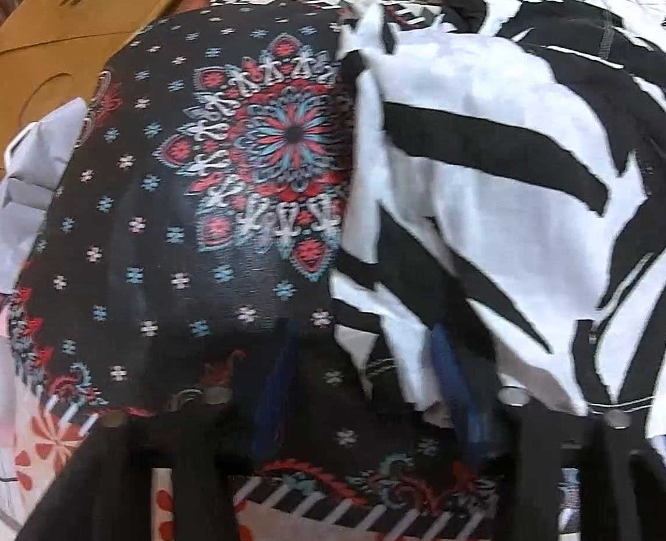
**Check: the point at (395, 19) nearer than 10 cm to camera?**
Nope

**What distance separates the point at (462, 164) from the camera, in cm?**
Estimated at 10.2 cm.

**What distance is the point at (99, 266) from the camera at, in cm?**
The depth is 12.0 cm.

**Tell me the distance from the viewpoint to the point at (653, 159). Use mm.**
About 93 mm.

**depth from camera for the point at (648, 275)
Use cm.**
Approximately 9.3 cm.

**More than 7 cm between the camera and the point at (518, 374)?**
Yep

